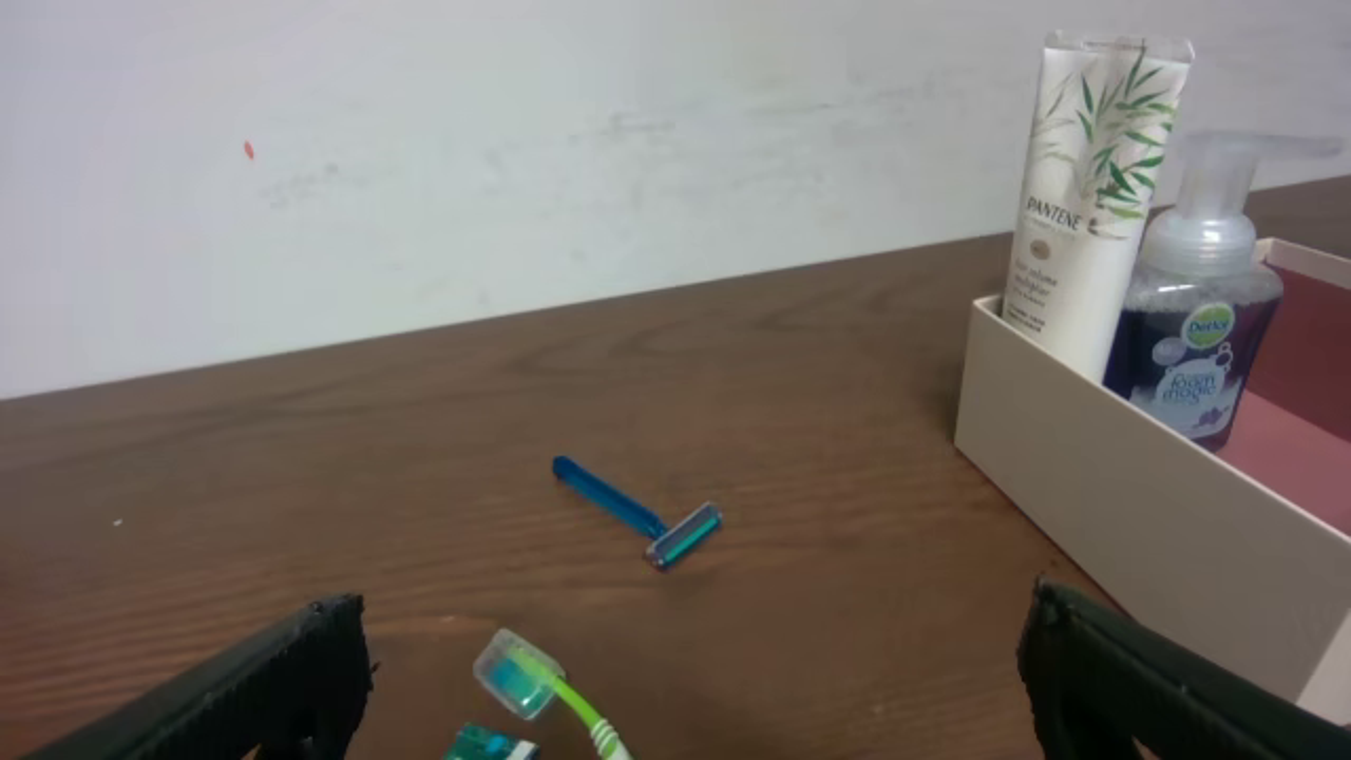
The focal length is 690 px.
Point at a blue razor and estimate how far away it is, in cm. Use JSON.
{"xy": [672, 545], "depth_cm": 33.4}
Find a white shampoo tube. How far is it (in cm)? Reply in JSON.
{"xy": [1113, 77], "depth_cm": 26.0}
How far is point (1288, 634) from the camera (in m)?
0.214
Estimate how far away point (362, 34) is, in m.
0.482
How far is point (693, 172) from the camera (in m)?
0.574
